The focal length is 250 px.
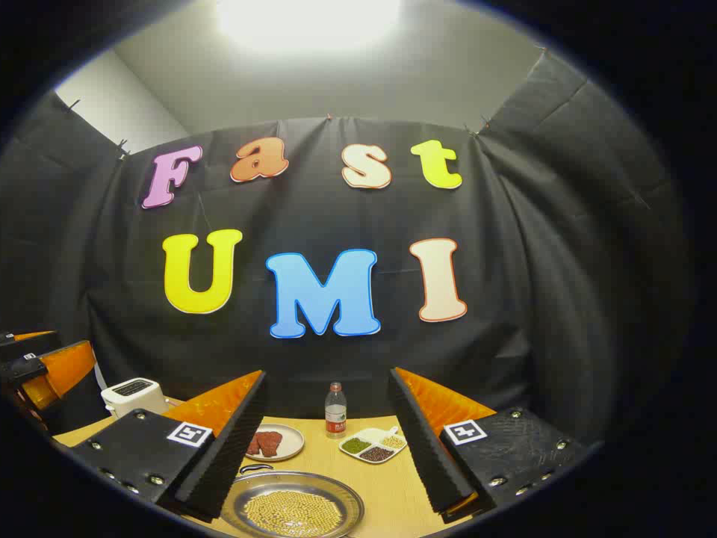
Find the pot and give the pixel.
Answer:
(294, 512)

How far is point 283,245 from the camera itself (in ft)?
2.49

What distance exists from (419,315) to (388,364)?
20.3 cm

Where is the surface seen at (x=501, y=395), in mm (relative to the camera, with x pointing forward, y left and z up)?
(650, -553, -514)

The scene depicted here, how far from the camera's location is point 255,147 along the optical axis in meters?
0.81

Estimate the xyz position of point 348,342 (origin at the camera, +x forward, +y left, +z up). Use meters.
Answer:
(0.723, 0.027, -0.263)

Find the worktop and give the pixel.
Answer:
(391,486)

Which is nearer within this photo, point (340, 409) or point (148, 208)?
point (340, 409)

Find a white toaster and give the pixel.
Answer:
(134,394)

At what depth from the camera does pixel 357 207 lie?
2.641ft

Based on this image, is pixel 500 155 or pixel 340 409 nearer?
pixel 340 409

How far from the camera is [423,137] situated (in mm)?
904

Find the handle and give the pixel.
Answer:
[252, 468]

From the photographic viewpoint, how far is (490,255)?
2.584 ft

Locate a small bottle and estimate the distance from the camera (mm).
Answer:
(335,411), 557 mm

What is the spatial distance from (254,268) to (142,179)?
29.66 inches

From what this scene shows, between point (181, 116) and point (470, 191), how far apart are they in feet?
10.01

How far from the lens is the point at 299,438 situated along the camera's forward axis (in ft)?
1.68

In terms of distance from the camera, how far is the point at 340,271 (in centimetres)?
75.8

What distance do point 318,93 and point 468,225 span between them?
2.32m

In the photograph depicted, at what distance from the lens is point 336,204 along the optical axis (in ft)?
2.63

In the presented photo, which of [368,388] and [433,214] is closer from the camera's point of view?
[368,388]
